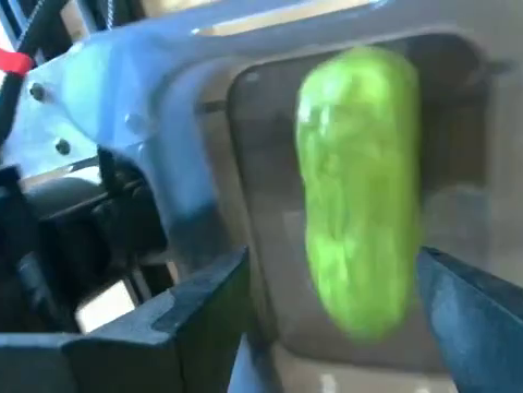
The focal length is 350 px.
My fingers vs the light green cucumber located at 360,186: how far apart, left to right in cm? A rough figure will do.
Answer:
1cm to the right
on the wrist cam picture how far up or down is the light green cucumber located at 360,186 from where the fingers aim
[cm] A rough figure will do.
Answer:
2cm up
